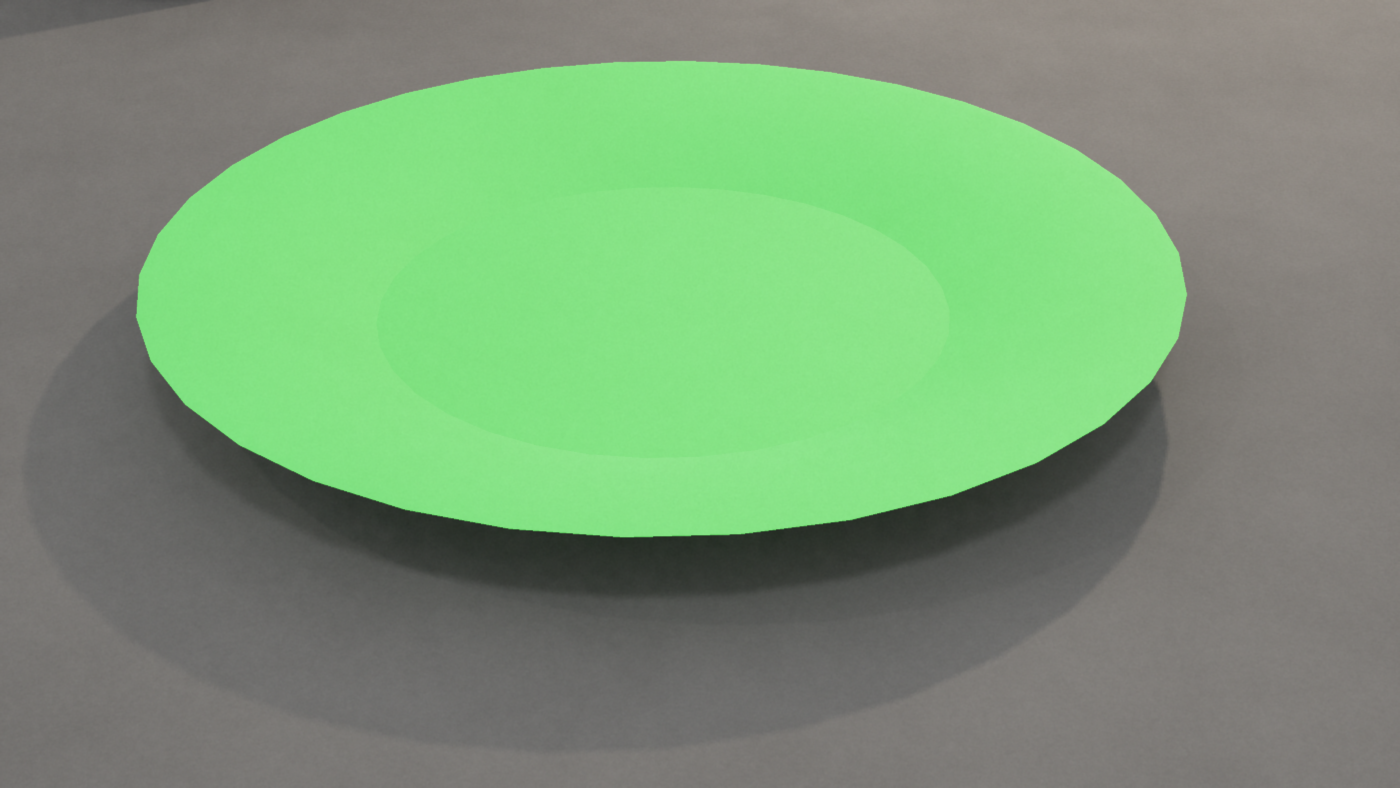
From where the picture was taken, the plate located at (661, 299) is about 0.35 m away.
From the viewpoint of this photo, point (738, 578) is 0.28 m away.
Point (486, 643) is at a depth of 0.27 m.
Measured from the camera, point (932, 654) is 0.27 m away.
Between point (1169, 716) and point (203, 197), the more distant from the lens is point (203, 197).
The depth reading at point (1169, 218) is 0.39 m.
